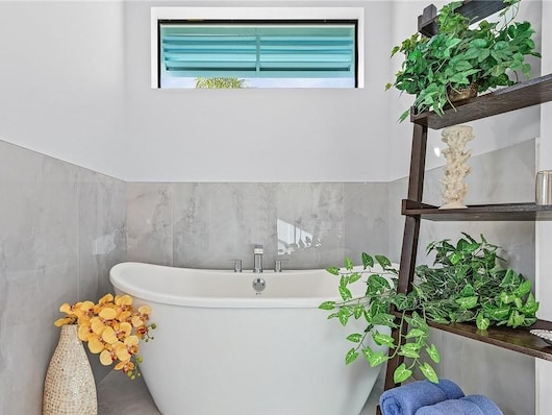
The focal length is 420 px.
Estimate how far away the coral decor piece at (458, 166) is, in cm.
134.1
